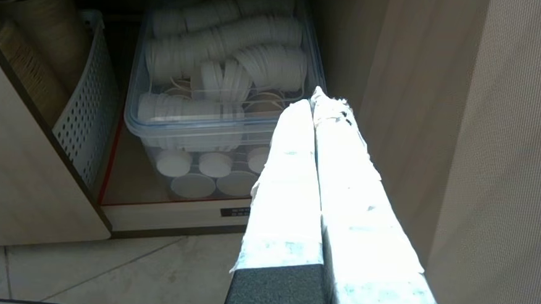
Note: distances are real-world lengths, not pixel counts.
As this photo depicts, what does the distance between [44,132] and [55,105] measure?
144mm

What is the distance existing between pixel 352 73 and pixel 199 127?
0.233 m

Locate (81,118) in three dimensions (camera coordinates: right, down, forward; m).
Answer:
(-0.325, -0.058, 0.686)

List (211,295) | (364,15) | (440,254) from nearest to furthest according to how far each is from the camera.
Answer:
1. (440,254)
2. (364,15)
3. (211,295)

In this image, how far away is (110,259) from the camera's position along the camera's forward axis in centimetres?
77.5

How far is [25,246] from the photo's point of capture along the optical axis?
78.3cm

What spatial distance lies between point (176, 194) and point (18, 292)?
13.19 inches

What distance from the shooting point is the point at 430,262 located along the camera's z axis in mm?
375

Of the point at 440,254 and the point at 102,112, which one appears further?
the point at 102,112

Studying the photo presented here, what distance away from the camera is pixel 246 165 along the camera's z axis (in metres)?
0.693

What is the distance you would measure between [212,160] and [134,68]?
197mm

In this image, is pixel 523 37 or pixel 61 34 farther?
pixel 61 34

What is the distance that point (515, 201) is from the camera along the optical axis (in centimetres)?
25.4

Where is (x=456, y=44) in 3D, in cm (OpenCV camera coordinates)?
(13.7, -8.0, 28.6)

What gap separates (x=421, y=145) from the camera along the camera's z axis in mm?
359

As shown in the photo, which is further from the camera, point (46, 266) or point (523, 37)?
point (46, 266)

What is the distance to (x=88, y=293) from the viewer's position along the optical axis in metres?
0.735

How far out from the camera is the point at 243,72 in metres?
0.664

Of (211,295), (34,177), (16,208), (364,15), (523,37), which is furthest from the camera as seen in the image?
(211,295)

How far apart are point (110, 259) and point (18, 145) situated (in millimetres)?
340

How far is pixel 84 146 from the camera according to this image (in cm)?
70.1

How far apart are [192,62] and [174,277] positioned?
39.9 cm

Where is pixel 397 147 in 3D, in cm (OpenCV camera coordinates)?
(13.3, -0.5, 41.3)
